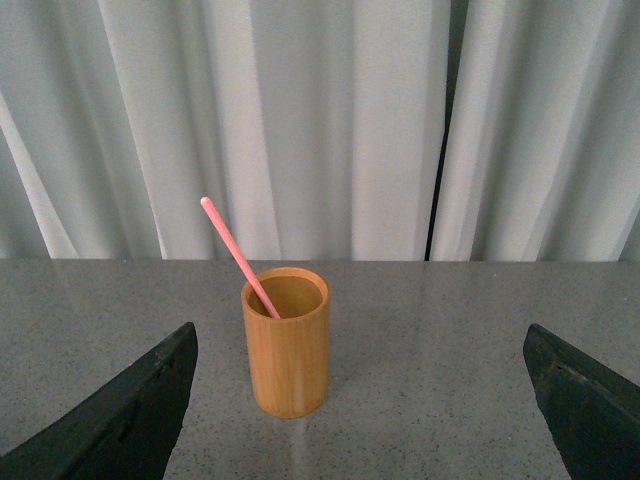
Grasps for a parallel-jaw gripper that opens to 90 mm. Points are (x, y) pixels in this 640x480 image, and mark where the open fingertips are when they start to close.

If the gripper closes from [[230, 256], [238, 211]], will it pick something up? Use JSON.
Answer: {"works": false, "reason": "misses"}

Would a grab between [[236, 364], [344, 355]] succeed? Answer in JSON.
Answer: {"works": false, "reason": "slips"}

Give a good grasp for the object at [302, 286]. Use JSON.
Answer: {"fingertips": [[192, 238], [277, 232]]}

